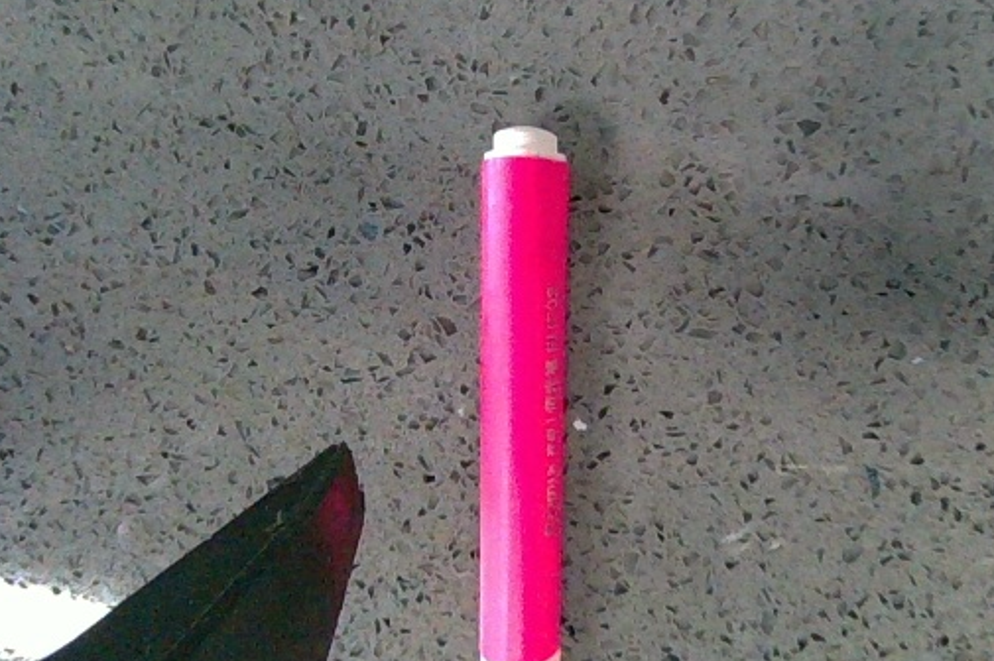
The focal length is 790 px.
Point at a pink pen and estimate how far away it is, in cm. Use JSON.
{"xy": [526, 168], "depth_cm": 13.9}
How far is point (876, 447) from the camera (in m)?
0.15
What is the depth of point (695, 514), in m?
0.15
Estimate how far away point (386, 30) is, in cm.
15.6
